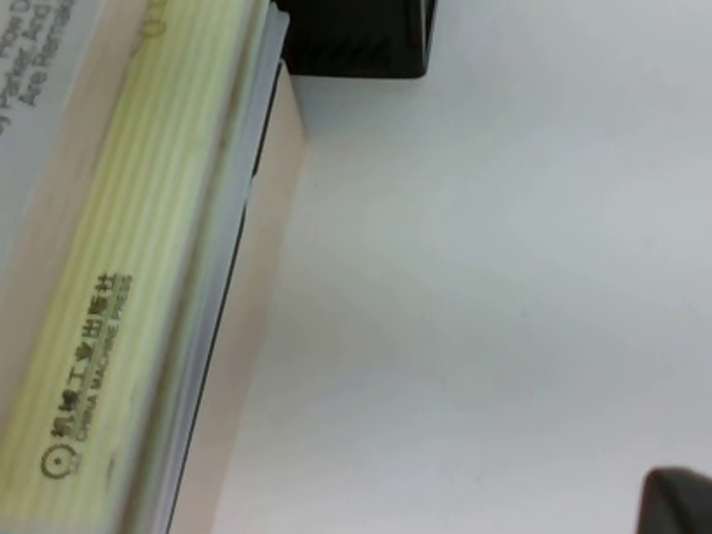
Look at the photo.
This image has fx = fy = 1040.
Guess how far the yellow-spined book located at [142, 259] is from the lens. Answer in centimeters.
21.0 cm.
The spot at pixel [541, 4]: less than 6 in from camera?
Nope.
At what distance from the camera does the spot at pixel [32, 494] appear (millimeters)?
186 mm.
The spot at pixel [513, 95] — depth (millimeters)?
364 mm.
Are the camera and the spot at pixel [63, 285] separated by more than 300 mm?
Nope.
